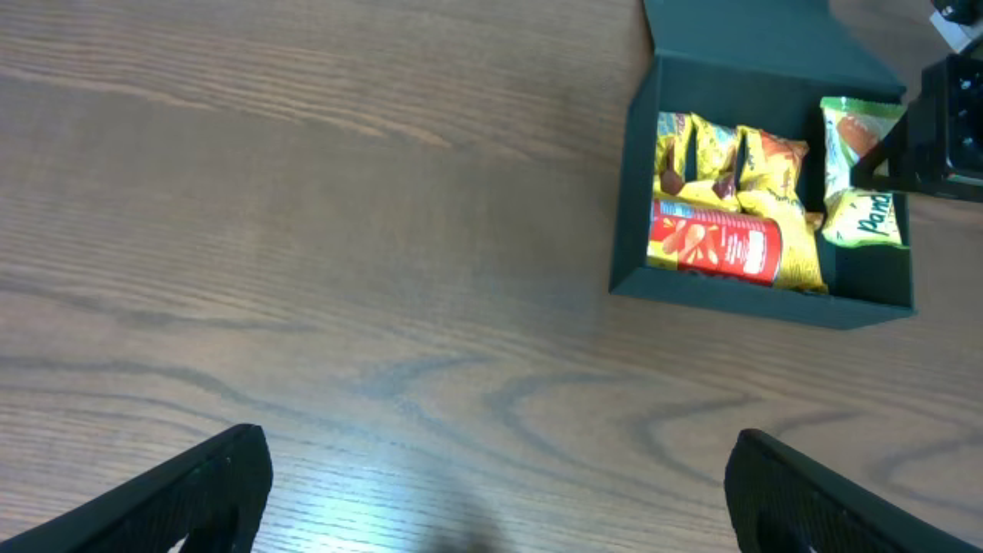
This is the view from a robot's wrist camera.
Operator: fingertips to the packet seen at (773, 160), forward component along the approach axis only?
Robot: approximately 34.8 centimetres
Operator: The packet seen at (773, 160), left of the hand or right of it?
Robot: right
